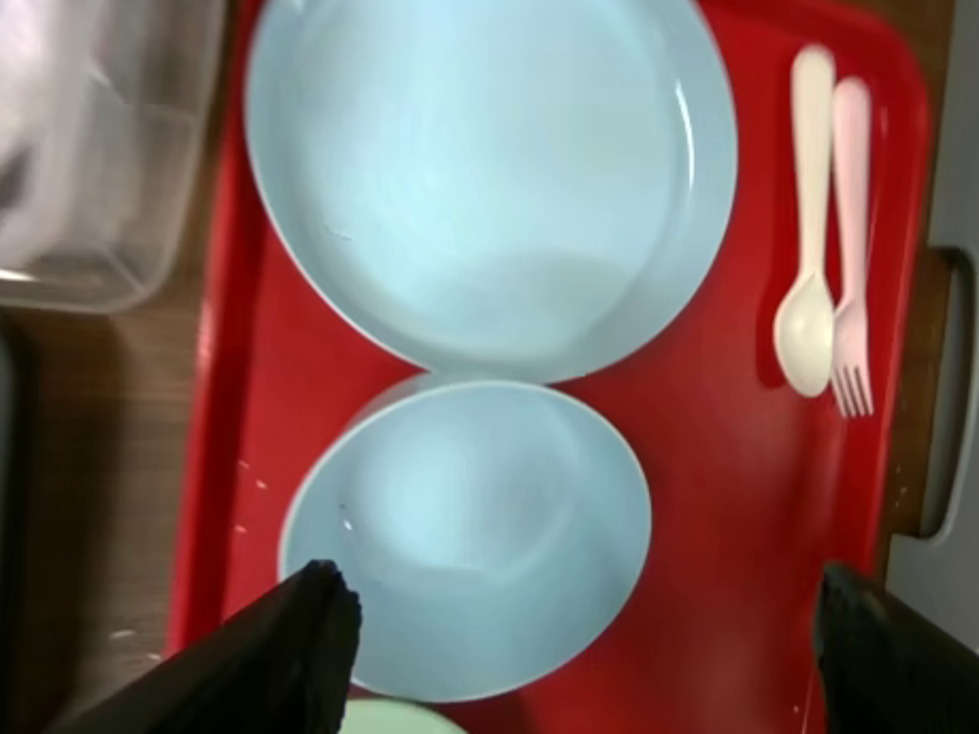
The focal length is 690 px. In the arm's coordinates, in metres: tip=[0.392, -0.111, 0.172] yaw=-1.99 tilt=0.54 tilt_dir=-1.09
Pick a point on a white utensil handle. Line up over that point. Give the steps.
White utensil handle: pixel (814, 64)
Spot straight below the gripper: (420, 421)
Error right in the image: about 0.174 m
Error up in the image: about 0.157 m
Image right, in the arm's axes = (cos(yaw), sin(yaw)) = (cos(-1.99), sin(-1.99)) = (-0.407, -0.913)
Image up, in the arm's axes = (-sin(yaw), cos(yaw)) = (0.913, -0.407)
Move = error right * image right + error up * image up = 0.174 * (-0.407, -0.913) + 0.157 * (0.913, -0.407) = (0.073, -0.223) m
Goal = tip + move = (0.392, -0.111) + (0.073, -0.223) = (0.465, -0.334) m
Distance to move = sqrt(0.073^2 + (-0.223)^2) = 0.235 m
Lined up to begin with (within 0.02 m)? 0.235 >= 0.02, so no
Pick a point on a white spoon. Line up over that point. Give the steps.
White spoon: pixel (805, 320)
Spot straight below the gripper: (420, 421)
Error right in the image: about 0.174 m
Error up in the image: about 0.040 m
Image right, in the arm's axes = (cos(yaw), sin(yaw)) = (cos(-1.99), sin(-1.99)) = (-0.407, -0.913)
Image up, in the arm's axes = (-sin(yaw), cos(yaw)) = (0.913, -0.407)
Move = error right * image right + error up * image up = 0.174 * (-0.407, -0.913) + 0.040 * (0.913, -0.407) = (-0.034, -0.175) m
Goal = tip + move = (0.392, -0.111) + (-0.034, -0.175) = (0.358, -0.286) m
Distance to move = sqrt((-0.034)^2 + (-0.175)^2) = 0.178 m
Lined up to begin with (within 0.02 m)? 0.178 >= 0.02, so no
